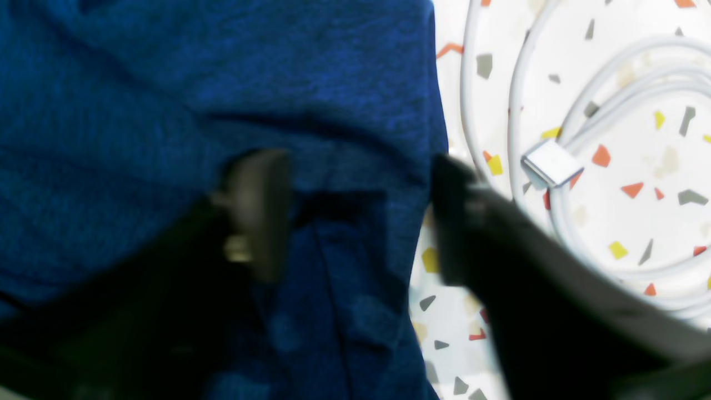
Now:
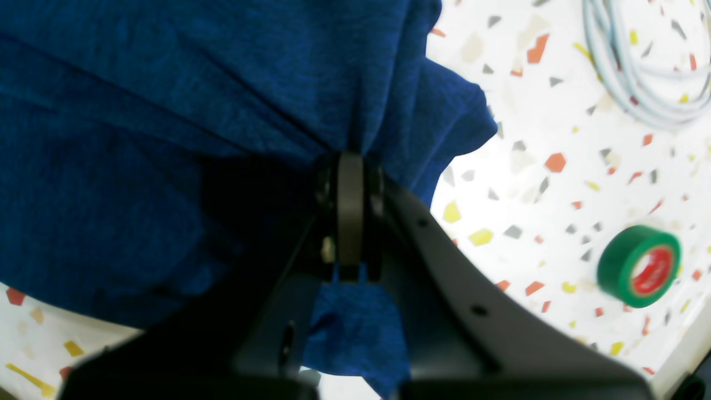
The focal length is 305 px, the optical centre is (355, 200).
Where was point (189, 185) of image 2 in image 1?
out of view
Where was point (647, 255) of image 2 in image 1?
out of view
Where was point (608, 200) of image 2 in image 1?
out of view
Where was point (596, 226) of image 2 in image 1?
out of view
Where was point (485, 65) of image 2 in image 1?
[437, 345]
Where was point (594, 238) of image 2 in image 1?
out of view
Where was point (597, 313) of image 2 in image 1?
out of view
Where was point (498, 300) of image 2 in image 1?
on the gripper
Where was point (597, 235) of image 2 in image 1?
out of view
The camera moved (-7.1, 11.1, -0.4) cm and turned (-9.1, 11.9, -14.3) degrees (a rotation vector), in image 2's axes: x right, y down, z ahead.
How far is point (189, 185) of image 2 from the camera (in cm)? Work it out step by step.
In image 1: out of view, so can't triangulate
Depth by eye ≈ 12.5 cm
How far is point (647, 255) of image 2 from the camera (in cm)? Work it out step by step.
In image 1: out of view, so can't triangulate
Depth by eye ≈ 20.1 cm
